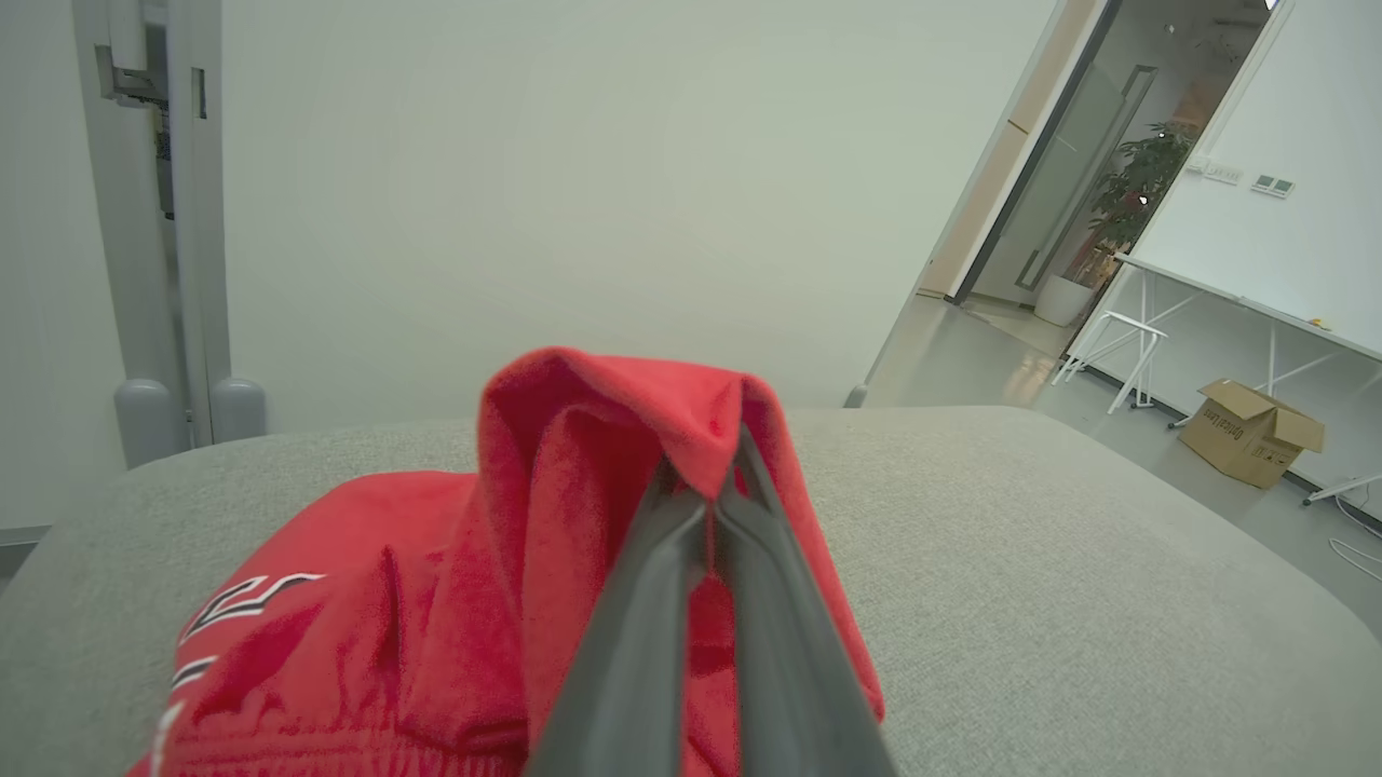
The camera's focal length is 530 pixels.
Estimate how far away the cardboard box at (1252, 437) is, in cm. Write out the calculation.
True span ≈ 34.2 cm
Edge pixels: (1236, 477), (1270, 398)
Span in the image = √((1270 − 1236)² + (477 − 398)²) = 86 px
Depth = focal length × true span ÷ span in the image = 530 × 34.2 ÷ 86 = 210.8 cm
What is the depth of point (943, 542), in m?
0.375
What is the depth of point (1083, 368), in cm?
306.0
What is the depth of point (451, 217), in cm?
50.7
